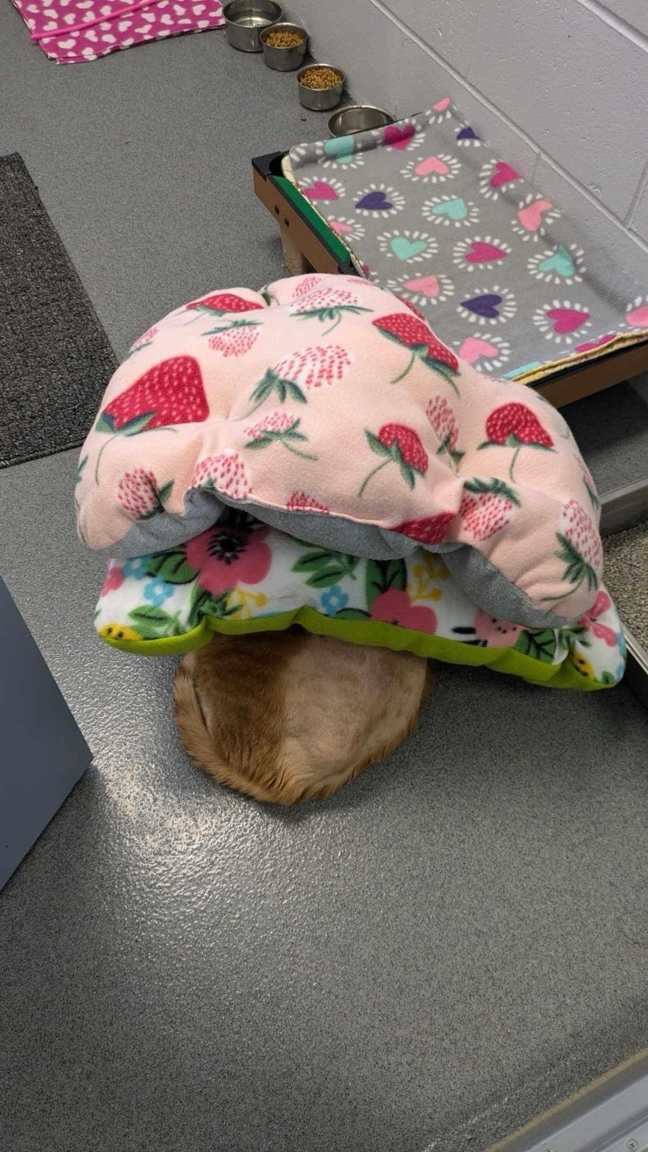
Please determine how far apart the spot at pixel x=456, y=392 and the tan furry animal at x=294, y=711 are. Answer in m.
About 0.39 meters.
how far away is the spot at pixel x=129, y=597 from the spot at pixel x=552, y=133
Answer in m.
About 0.95 meters.
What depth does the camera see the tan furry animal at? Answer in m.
About 1.31 meters.
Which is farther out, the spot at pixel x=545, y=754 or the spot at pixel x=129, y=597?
The spot at pixel x=545, y=754.
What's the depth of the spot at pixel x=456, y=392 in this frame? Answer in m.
About 1.18 meters.
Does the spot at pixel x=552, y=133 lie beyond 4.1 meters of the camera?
No.
